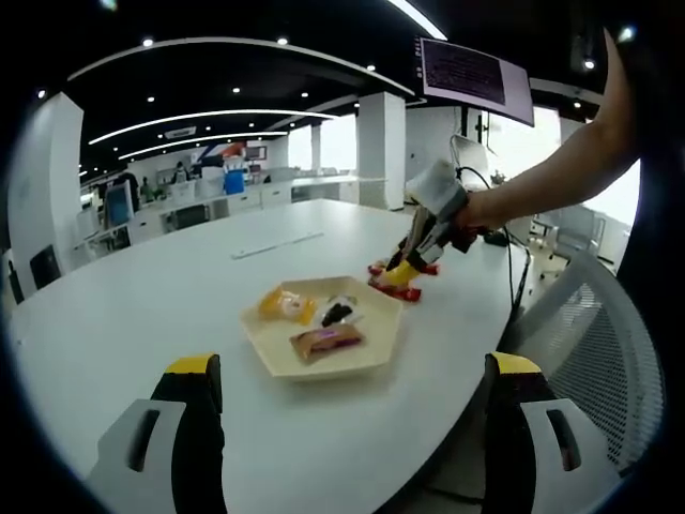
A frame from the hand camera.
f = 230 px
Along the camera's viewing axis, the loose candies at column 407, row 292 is 37.8 centimetres out.
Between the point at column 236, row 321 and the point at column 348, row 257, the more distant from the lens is the point at column 348, row 257.
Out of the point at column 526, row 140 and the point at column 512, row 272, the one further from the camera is the point at column 526, row 140.
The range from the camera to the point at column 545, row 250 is 280.4 centimetres.
